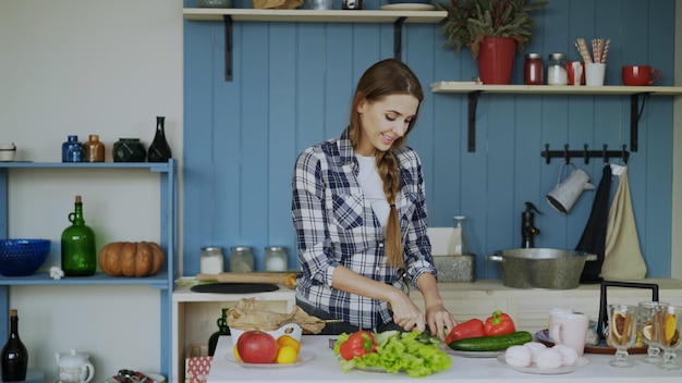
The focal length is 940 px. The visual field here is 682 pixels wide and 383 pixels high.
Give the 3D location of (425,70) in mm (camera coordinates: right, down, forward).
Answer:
(386, -556, 4277)

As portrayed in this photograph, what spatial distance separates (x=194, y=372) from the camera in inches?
145

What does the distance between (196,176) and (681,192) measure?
2.24 metres

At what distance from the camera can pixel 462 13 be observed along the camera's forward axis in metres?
4.16

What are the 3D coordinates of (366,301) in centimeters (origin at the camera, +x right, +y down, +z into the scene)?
(7, 32, 273)

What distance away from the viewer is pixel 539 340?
2.51 meters

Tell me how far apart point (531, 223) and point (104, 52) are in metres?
2.08

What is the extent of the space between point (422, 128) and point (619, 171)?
95cm

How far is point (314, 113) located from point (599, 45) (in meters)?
1.31

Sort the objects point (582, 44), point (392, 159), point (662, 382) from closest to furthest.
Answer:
point (662, 382)
point (392, 159)
point (582, 44)

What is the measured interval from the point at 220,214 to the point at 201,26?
2.80 feet

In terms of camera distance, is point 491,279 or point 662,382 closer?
point 662,382

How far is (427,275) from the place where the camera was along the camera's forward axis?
2.77 m

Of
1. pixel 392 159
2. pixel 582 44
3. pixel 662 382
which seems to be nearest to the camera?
pixel 662 382

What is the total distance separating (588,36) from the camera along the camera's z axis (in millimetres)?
4355

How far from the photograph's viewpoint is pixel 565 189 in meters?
4.26

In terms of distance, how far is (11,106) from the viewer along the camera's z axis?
4.18 m

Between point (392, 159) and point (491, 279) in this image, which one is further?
point (491, 279)

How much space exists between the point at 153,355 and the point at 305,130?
124cm

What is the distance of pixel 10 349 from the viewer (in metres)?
3.97

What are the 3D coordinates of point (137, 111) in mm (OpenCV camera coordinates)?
(-914, -360, 4207)

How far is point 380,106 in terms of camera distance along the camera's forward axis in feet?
8.66
